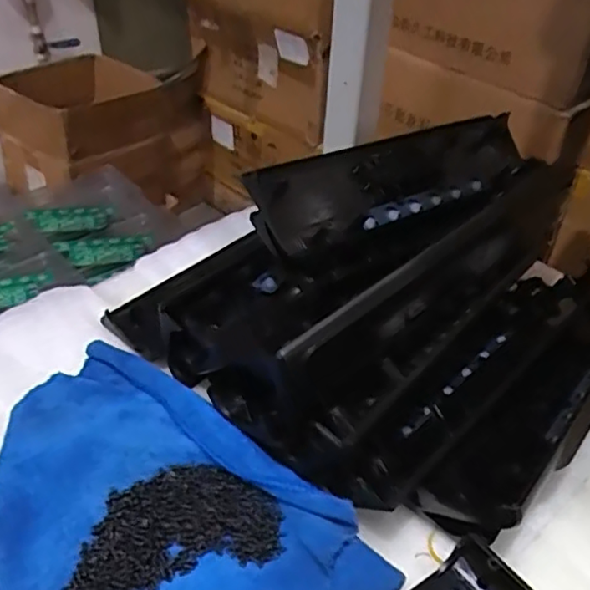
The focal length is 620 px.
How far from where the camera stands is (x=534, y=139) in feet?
3.627

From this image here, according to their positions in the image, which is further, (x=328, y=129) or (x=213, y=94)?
(x=213, y=94)

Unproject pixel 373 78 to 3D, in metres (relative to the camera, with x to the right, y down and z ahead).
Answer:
(0.071, -0.196, 0.565)

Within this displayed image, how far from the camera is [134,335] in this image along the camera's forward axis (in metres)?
0.468

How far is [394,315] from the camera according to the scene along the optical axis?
345 mm

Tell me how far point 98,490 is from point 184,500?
0.169 ft

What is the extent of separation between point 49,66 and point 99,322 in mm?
1298

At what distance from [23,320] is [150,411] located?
131 mm

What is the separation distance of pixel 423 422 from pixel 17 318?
0.297 m

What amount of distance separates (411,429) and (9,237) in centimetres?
70.7

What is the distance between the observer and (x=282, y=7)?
1.361 m

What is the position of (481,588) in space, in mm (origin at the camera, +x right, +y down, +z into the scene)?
(96, 150, 319)

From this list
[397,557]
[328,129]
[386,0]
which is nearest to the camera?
[397,557]

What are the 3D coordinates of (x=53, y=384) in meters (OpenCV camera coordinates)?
(-0.158, 0.059, 0.408)

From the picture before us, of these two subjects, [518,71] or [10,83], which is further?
[10,83]

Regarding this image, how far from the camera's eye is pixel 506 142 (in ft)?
1.653

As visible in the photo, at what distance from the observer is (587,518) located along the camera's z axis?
0.361 metres

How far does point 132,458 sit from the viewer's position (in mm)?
370

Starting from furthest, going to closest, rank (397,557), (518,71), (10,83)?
(10,83) → (518,71) → (397,557)

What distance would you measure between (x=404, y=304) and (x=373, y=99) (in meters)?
0.302

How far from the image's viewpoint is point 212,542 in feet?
1.094

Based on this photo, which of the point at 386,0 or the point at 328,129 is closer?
the point at 386,0

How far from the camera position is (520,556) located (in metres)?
0.339
